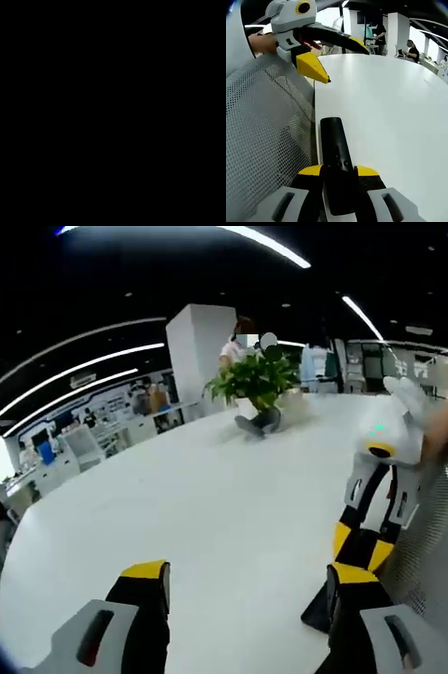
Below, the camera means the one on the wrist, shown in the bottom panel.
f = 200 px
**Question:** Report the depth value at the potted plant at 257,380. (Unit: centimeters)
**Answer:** Maybe 69.2cm.

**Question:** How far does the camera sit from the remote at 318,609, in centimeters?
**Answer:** 12.5cm, roughly.

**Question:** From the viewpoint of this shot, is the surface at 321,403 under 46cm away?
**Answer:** nope

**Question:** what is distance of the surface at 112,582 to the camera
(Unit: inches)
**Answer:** Roughly 8.8in from the viewpoint.

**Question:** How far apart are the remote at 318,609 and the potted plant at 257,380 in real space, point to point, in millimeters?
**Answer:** Approximately 700mm.

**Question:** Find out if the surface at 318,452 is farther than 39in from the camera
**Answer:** nope

